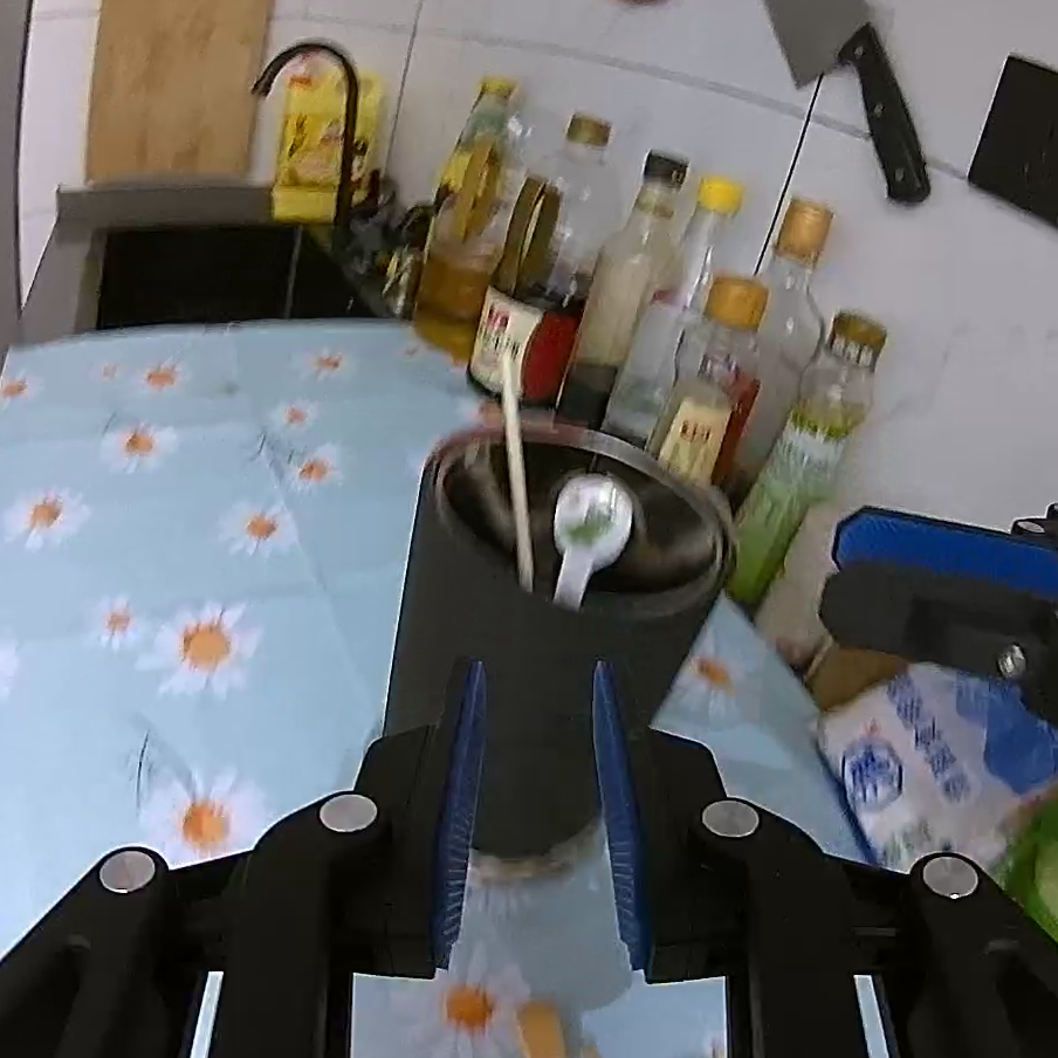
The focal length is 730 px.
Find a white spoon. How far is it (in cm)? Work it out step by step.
Location: (593, 527)
Opposite edges: (554, 541), (627, 541)
Span in the image = 627 − 554 = 73 px
Physical span ≈ 3.0 cm
Depth = focal length × physical span ÷ span in the image = 730 × 3.0 ÷ 73 = 30.0 cm
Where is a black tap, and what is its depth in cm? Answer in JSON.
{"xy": [349, 138], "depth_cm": 88.6}
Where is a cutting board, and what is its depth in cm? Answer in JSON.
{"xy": [184, 59], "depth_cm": 79.6}
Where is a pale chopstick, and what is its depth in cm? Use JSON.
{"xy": [517, 480], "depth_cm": 26.5}
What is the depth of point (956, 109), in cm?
33.8
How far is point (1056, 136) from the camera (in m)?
0.28
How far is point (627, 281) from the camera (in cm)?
52.4
